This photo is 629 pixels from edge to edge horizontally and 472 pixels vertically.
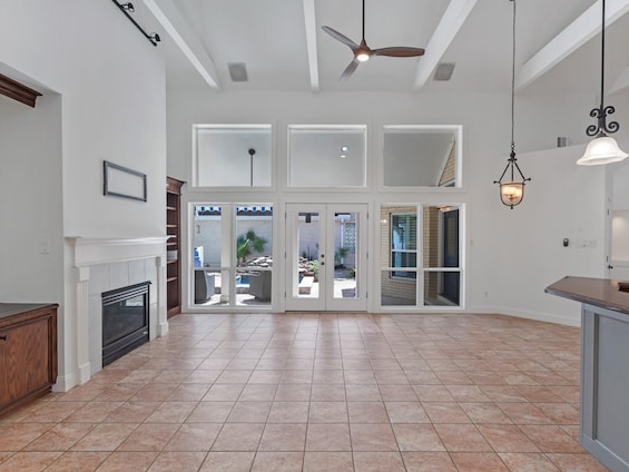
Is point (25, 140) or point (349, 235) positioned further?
point (349, 235)

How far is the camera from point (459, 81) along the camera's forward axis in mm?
5937

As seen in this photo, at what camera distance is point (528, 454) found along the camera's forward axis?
2.22 metres

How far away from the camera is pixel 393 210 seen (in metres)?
6.37

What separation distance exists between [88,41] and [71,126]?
92 centimetres

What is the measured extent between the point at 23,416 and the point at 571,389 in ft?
15.2

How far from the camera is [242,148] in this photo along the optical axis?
21.3ft

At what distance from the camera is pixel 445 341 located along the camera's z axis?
15.1 ft

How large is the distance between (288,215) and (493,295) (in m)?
3.98

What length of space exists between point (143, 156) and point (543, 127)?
6.55 metres

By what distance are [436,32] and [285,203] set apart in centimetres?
354

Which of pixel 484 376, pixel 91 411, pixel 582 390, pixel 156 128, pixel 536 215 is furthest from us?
pixel 536 215

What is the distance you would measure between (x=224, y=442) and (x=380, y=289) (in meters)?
4.37

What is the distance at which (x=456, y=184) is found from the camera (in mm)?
6255

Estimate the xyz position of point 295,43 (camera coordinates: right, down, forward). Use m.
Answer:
(-0.29, -3.00, 5.40)

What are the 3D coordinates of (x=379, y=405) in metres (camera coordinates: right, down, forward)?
(0.54, 1.40, 2.85)

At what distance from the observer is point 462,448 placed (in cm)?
229

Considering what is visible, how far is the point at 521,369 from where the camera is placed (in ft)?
11.9

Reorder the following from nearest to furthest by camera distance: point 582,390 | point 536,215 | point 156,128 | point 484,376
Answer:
point 582,390
point 484,376
point 156,128
point 536,215

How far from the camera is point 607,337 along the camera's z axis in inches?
81.2

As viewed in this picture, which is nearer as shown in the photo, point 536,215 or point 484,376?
point 484,376

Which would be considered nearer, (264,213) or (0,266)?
(0,266)

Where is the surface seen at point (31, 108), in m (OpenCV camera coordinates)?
(-2.47, -1.12, 3.08)
